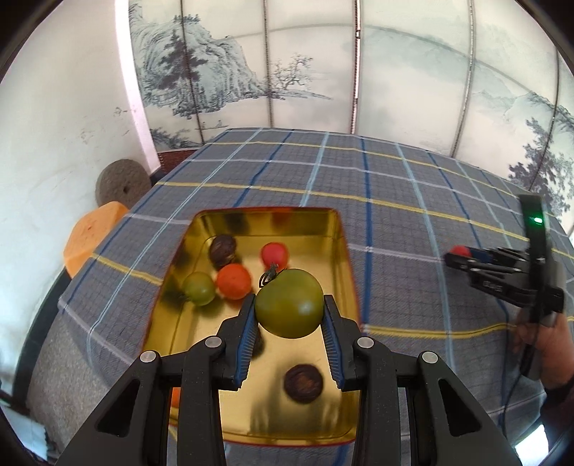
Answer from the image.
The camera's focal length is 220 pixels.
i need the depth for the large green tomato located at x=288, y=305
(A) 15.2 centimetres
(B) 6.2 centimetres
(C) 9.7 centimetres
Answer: C
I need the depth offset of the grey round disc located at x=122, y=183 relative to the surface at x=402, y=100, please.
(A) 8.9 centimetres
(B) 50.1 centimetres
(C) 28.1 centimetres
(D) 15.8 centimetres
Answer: B
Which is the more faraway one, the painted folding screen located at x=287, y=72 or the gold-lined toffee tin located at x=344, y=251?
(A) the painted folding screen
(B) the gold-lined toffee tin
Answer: A
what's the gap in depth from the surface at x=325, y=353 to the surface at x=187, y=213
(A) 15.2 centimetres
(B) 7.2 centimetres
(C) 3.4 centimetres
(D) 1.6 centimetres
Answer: A
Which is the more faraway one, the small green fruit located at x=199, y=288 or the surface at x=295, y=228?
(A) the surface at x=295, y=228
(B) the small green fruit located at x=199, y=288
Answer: A
